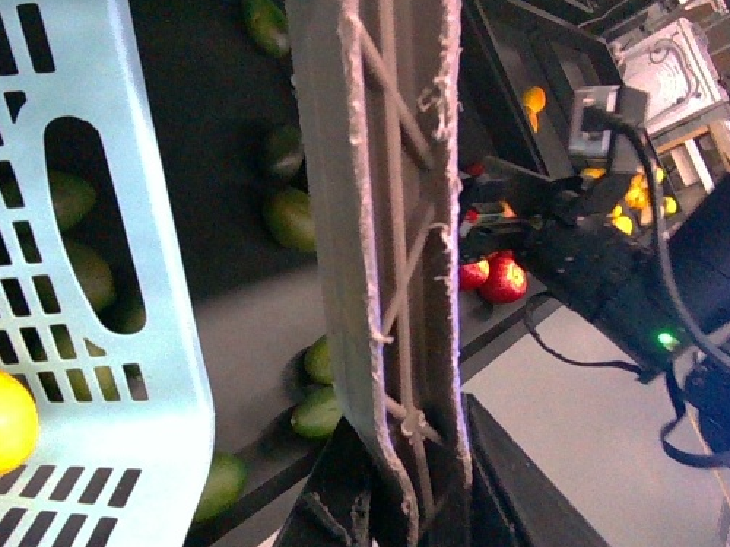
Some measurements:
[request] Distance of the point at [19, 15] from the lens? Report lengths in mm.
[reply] About 217 millimeters.
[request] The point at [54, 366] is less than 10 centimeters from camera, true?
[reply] No.
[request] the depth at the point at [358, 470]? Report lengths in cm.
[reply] About 7.5 centimeters.
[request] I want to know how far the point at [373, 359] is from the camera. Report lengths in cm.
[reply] About 6.6 centimeters.
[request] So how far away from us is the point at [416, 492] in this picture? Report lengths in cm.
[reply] About 7.7 centimeters.
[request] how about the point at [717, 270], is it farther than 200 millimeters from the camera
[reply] Yes.
